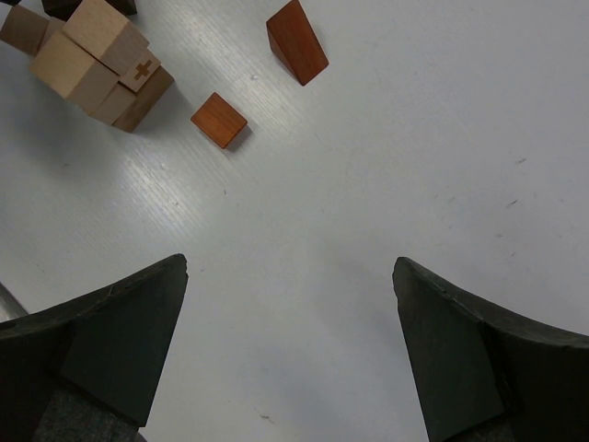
Operator: In the picture, do the jaws of the gripper sit to the left or to the right of the small reddish-brown cube at 215,119?
Robot: Right.
Operator: With respect to the image's vertical axis, is the small reddish-brown cube at 215,119 displaced down or up from the reddish-brown block at 295,45?
Robot: Down.
